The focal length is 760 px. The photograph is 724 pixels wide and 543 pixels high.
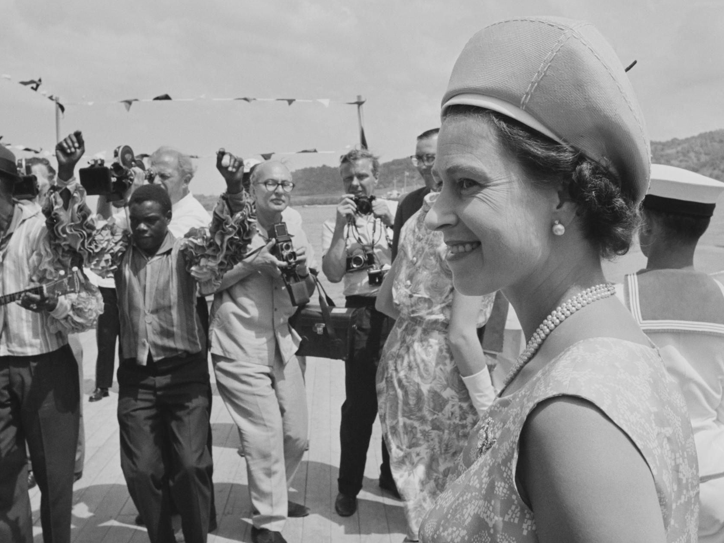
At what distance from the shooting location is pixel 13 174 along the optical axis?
3.77 m

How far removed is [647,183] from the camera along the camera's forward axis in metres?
1.16

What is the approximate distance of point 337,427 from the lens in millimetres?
6318

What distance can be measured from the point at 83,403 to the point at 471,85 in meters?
6.26

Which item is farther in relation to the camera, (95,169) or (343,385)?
(343,385)

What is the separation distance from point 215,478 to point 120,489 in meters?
0.64

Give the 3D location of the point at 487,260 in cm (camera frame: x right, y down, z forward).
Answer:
(19, -2, 113)

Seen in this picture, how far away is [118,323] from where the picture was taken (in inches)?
253

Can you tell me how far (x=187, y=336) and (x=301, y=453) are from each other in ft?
3.70

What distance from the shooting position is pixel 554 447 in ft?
2.99

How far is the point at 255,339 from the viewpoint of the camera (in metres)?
4.34

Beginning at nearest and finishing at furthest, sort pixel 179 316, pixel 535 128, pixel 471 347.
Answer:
pixel 535 128 < pixel 471 347 < pixel 179 316

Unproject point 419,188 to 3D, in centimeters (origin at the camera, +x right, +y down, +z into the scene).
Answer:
(33, -48, 441)

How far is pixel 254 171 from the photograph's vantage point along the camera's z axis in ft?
14.7

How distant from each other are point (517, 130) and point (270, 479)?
354 centimetres

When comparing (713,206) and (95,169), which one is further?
(95,169)

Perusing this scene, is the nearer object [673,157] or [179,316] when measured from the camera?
[179,316]

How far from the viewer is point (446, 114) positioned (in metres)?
1.14

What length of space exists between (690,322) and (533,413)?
165 cm

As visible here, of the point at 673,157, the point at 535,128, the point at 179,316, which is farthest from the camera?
the point at 673,157

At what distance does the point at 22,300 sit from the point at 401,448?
1.97m

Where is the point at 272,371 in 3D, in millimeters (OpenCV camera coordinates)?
(-522, 585, 4421)

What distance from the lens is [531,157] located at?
1.06m
